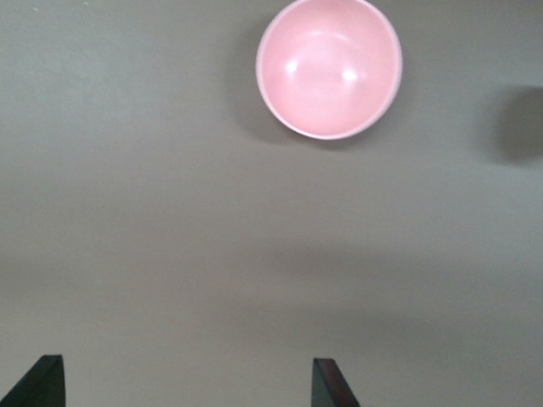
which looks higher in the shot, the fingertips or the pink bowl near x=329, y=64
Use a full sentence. The pink bowl near x=329, y=64 is higher in the shot.
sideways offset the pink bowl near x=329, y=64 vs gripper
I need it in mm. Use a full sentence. With respect to the gripper tips, the lateral displacement of the pink bowl is 128 mm right.
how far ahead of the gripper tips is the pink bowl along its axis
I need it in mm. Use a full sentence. The gripper's remaining advance to be level with the pink bowl is 301 mm.
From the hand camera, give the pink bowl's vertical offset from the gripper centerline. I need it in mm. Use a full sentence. To bring the jaws onto the pink bowl vertically in the wrist view, the gripper should travel 182 mm up.
